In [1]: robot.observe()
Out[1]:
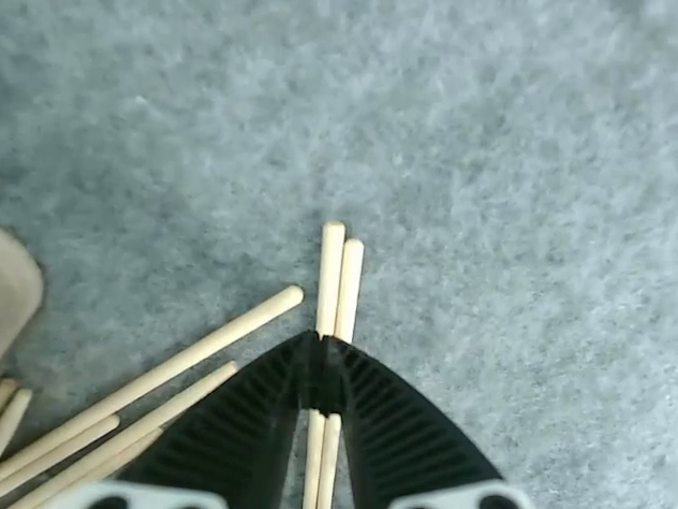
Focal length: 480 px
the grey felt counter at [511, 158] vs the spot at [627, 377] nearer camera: The grey felt counter at [511, 158]
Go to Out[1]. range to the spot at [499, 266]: 13.8cm
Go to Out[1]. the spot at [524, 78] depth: 11.4cm
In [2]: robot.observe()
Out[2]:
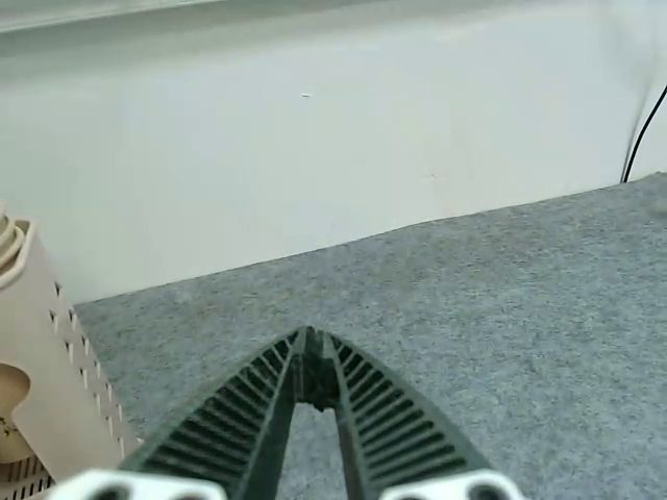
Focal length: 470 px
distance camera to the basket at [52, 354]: 19.4cm
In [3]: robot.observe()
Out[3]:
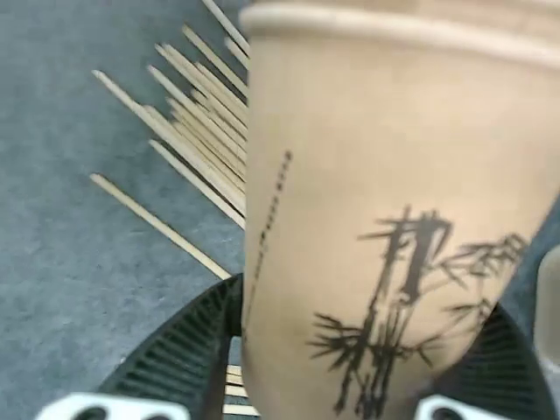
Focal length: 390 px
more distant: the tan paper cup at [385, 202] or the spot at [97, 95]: The spot at [97, 95]
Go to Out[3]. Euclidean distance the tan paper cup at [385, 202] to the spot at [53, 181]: 32.5cm
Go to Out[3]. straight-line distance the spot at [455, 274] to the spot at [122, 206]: 27.7cm
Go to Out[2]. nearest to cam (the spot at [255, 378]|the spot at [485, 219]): The spot at [255, 378]
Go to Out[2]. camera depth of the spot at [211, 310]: 42.2cm
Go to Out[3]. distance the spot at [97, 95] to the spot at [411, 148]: 30.8cm
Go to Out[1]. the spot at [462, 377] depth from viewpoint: 16.1cm
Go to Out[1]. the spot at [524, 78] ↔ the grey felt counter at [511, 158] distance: 1.9cm
